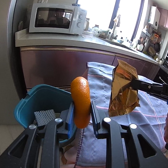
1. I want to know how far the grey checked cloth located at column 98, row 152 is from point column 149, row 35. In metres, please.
Approx. 2.230 m
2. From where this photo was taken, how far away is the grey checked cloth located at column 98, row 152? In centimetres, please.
Approx. 12.8 cm
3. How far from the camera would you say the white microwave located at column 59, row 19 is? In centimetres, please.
Approx. 49.1 cm
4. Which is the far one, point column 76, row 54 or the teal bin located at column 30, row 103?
Point column 76, row 54
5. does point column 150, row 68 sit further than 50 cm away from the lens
Yep
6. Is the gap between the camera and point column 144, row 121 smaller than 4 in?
Nope
